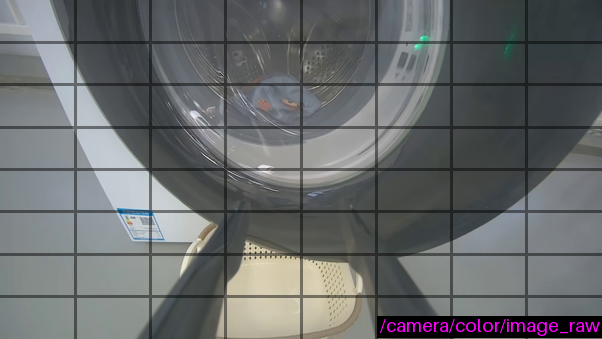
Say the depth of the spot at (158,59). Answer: 29.9 centimeters
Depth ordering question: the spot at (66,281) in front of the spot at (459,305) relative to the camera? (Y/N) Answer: Y
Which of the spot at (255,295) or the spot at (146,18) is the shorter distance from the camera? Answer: The spot at (146,18)
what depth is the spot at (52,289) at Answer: 38.6 centimeters
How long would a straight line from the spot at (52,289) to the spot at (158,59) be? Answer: 45.8 centimeters
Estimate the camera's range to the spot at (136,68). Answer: 28.7 centimeters
